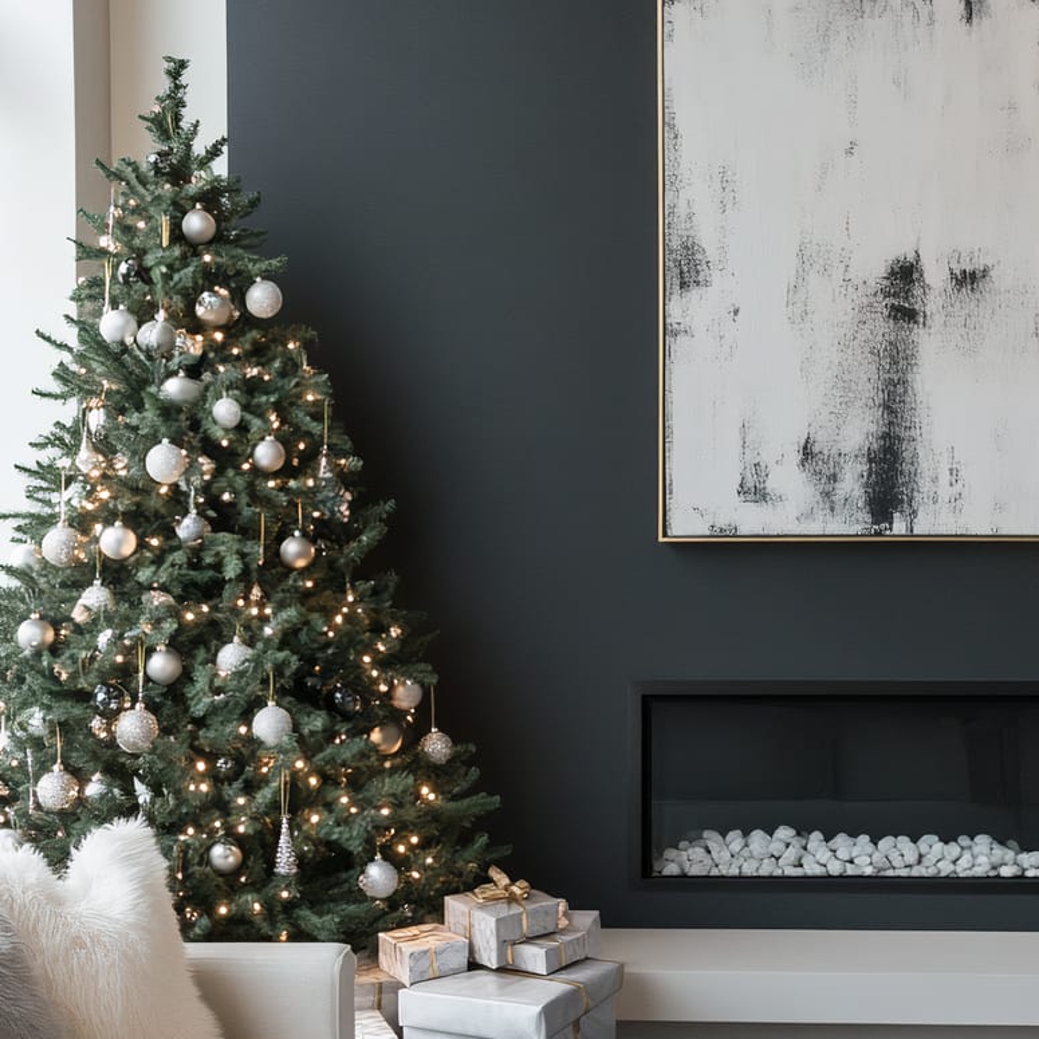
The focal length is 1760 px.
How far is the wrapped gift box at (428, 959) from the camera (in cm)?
383.0
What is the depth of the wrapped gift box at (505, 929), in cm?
394.3
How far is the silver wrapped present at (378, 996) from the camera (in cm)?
384.8
